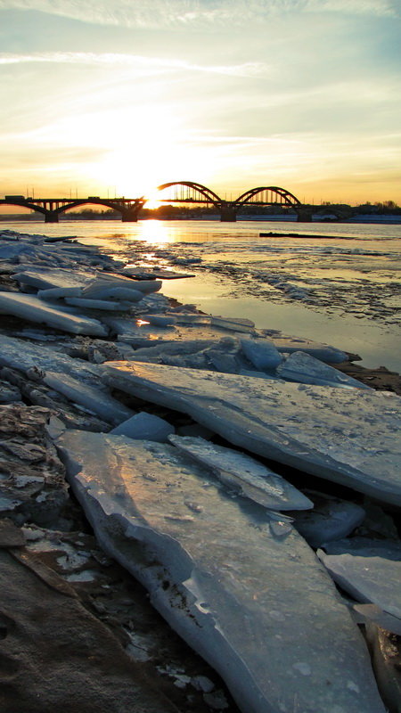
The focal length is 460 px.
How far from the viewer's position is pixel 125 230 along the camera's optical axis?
148 feet

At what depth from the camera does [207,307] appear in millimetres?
7250

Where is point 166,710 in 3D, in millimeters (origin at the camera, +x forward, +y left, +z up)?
(1038, 78, -800)

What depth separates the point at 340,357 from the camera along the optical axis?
4.32 m

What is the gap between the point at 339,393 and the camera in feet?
9.34

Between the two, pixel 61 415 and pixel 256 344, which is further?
pixel 256 344

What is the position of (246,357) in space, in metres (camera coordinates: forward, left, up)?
(3.85, -0.38, -0.01)

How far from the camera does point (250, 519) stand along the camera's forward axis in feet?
5.44

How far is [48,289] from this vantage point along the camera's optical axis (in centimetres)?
615

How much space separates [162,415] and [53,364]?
105 cm

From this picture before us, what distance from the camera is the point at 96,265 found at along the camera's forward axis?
11992mm

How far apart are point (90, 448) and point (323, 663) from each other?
1302 millimetres

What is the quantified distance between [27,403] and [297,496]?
5.70 ft

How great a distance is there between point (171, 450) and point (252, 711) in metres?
1.21

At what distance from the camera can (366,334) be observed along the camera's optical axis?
5.46 meters

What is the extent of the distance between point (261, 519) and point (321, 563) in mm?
256

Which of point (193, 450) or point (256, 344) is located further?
point (256, 344)

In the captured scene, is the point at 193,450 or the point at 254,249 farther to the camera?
the point at 254,249

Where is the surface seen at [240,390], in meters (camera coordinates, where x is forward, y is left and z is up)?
(2.73, -0.24, -0.20)

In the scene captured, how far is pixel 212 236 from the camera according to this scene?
34.3 meters

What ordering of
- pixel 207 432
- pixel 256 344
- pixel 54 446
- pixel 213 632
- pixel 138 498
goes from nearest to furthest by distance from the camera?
pixel 213 632 < pixel 138 498 < pixel 54 446 < pixel 207 432 < pixel 256 344

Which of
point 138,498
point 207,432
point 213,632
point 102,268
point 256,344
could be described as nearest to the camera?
point 213,632

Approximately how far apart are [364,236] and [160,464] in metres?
35.4
